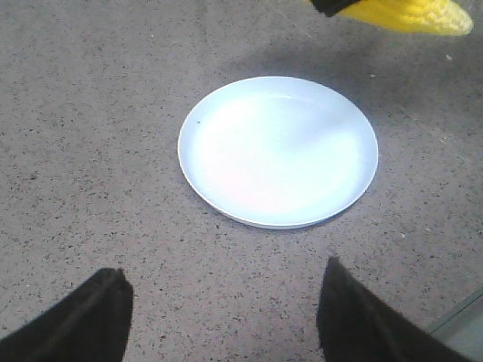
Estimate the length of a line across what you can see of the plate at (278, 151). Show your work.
Real span ≈ 18.1 cm
Edges: (178, 152), (377, 152)
Apparent span = 377 − 178 = 199 px
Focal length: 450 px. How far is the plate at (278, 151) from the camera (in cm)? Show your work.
Depth = focal length × real span ÷ apparent span = 450 × 18.1 ÷ 199 = 40.9 cm
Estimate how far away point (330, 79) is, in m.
0.491
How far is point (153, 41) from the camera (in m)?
0.541
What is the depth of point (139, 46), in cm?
53.6
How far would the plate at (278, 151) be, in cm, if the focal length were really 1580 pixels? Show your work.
Depth = focal length × real span ÷ apparent span = 1580 × 18.1 ÷ 199 = 143.7 cm
